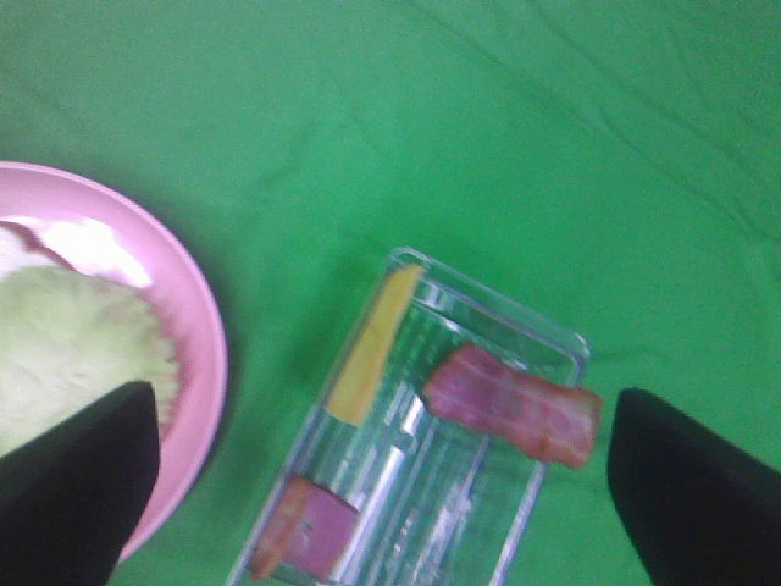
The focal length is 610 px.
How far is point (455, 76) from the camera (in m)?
0.403
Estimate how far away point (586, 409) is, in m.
0.325
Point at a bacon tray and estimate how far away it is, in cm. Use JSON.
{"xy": [488, 318], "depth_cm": 36.7}
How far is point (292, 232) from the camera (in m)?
0.357
